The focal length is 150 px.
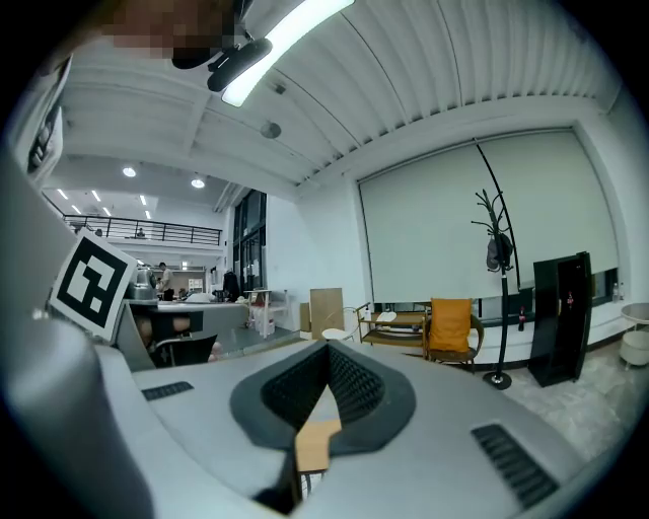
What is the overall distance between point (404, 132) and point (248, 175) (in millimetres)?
2250

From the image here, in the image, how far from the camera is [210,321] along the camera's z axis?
12.3 cm

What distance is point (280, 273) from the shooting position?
3.091 meters

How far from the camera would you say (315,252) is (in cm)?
247.9

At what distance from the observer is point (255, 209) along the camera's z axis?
478.5 centimetres

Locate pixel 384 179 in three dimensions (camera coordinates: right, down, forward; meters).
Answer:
(0.809, -1.216, 1.958)

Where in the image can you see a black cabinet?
[555, 315]

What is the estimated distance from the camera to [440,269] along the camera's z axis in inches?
59.34

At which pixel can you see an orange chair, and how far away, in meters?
[449, 324], 1.143 meters

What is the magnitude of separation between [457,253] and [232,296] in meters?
6.016

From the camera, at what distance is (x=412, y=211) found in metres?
1.728

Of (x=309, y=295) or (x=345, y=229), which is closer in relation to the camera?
(x=345, y=229)

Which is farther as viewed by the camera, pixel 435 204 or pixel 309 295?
pixel 309 295

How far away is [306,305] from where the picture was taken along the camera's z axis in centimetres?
253.2

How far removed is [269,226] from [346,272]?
7.904ft

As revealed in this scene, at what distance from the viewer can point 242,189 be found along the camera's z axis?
16.593 feet

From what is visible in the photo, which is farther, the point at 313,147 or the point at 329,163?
the point at 329,163

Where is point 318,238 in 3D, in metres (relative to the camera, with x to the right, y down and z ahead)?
(-0.157, -0.417, 2.455)

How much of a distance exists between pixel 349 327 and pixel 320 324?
480 millimetres
